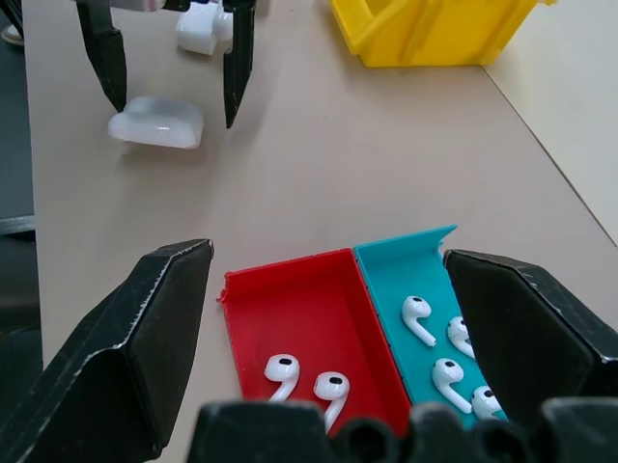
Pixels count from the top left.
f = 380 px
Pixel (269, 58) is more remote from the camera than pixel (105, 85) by 4 inches.
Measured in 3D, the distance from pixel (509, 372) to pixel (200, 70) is 12 inches.
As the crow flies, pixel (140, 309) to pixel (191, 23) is 12 inches.
